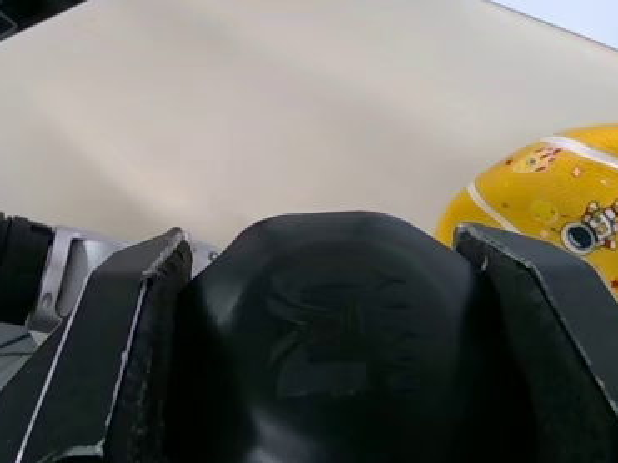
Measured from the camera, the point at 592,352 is 6.6 cm away.
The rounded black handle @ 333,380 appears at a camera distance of 7.3 cm.
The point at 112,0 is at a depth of 75.4 cm.
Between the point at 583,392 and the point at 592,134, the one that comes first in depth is the point at 583,392.
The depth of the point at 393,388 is 7.3 cm.
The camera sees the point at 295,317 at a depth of 7.8 cm.
